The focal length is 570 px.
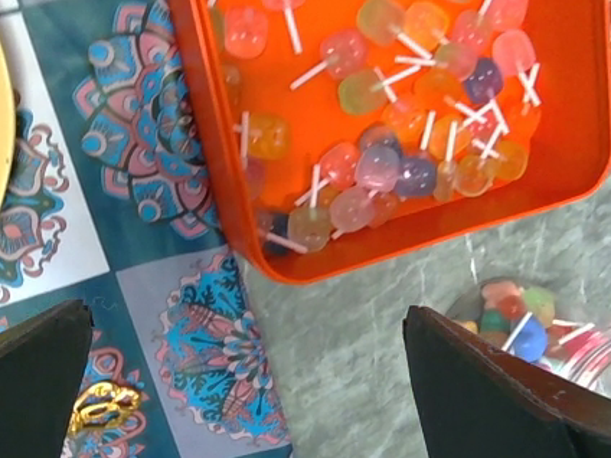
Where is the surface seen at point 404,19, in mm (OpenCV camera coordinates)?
(47, -100, 277)

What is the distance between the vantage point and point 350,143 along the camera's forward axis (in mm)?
283

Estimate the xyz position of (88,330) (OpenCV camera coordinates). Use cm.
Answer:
(-5.8, 2.7, 14.7)

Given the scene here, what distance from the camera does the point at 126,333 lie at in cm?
26.1

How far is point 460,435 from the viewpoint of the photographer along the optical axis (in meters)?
0.109

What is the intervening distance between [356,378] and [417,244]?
102 mm

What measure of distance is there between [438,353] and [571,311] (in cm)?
24.0

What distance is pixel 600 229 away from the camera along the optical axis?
14.21 inches

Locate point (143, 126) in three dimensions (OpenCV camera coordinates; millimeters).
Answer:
(-71, -45, 244)

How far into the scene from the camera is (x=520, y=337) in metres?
0.297

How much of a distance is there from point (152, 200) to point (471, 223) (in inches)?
5.78

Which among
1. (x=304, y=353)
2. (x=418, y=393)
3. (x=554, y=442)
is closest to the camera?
(x=554, y=442)

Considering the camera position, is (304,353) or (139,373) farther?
(304,353)

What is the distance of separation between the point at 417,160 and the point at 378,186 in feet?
0.081

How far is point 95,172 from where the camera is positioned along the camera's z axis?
24.5 centimetres

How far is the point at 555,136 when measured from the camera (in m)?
0.306

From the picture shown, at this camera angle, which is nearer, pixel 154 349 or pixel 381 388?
pixel 154 349

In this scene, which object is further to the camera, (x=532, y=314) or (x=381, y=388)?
(x=381, y=388)

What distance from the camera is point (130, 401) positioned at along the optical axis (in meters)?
0.267

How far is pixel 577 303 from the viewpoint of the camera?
351mm

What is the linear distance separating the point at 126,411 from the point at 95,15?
0.180m

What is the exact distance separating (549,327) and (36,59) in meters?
0.289

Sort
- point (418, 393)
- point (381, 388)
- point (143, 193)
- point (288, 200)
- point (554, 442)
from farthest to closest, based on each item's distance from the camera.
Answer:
point (381, 388)
point (288, 200)
point (143, 193)
point (418, 393)
point (554, 442)
